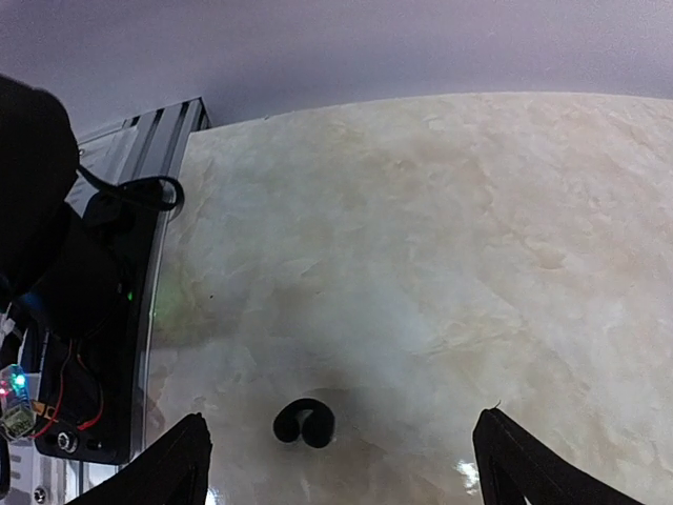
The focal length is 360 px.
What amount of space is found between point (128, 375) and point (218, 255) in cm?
8.9

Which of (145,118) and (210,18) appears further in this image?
(145,118)

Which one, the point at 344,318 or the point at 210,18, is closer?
the point at 344,318

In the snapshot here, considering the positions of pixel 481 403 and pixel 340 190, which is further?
pixel 340 190

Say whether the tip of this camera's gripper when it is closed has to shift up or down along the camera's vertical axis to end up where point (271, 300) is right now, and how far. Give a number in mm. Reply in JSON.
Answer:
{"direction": "up", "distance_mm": 26}

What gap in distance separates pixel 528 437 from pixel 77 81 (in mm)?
435

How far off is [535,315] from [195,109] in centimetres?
32.9

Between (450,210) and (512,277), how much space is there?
0.056m

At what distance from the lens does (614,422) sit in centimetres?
13.0

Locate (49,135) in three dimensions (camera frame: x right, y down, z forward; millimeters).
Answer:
(-115, -46, 106)

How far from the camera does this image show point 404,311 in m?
0.179

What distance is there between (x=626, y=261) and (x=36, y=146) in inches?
12.45

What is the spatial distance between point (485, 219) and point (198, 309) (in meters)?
0.178

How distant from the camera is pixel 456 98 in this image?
281 mm

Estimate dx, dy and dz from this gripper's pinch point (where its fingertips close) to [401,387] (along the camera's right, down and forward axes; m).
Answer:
(0.028, 0.011, 0.065)

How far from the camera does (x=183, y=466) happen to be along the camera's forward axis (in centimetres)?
7.5

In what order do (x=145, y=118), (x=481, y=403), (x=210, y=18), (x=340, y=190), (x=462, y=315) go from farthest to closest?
1. (x=145, y=118)
2. (x=210, y=18)
3. (x=340, y=190)
4. (x=462, y=315)
5. (x=481, y=403)

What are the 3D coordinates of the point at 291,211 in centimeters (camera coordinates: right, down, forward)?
(-2.9, -2.5, 22.3)

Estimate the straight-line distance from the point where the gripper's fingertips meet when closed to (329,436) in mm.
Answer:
59

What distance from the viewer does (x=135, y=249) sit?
209mm

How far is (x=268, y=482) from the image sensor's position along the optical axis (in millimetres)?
136

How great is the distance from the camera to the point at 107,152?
0.289m

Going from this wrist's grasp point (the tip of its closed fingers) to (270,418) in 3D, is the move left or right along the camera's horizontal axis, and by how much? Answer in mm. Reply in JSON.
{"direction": "left", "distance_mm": 33}

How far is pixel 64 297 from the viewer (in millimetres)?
132

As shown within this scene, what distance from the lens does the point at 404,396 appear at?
15.5cm

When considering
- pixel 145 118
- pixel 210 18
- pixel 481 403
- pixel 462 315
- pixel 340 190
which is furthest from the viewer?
pixel 145 118

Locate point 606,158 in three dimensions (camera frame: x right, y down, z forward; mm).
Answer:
(221, -77, 232)
